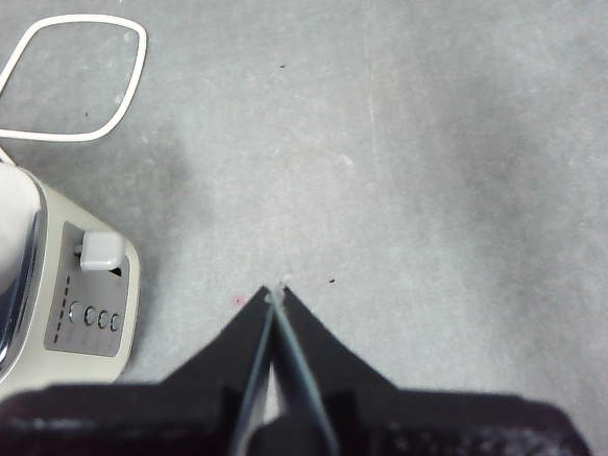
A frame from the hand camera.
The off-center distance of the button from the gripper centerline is 13.9 centimetres left.
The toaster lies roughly 21.4 centimetres from the fingertips.
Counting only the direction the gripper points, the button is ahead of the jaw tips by 17.4 centimetres.
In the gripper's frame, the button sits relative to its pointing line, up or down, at 12.7 centimetres down.
